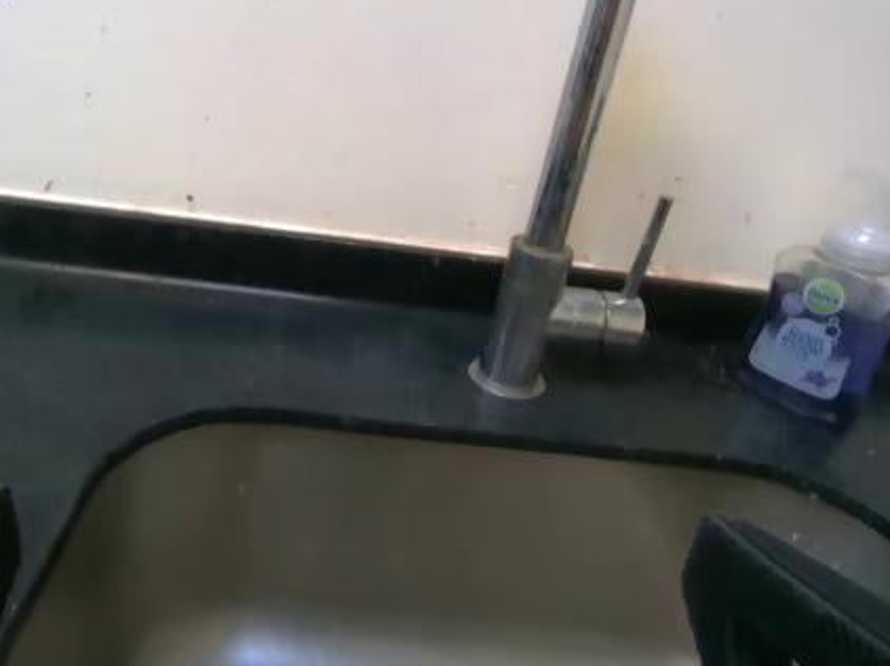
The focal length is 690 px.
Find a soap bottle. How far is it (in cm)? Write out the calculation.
Pixel: (840, 306)
Endpoints: (788, 405), (877, 216)
Apparent span = √((877 - 788)² + (405 - 216)²) = 209 px
True span ≈ 13.3 cm
Distance from the camera = focal length × true span / apparent span = 690 × 13.3 / 209 = 43.9 cm
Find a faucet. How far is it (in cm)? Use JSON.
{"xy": [545, 308], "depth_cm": 39.8}
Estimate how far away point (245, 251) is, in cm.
49.5
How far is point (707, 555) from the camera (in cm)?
9.3
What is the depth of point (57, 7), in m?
0.440
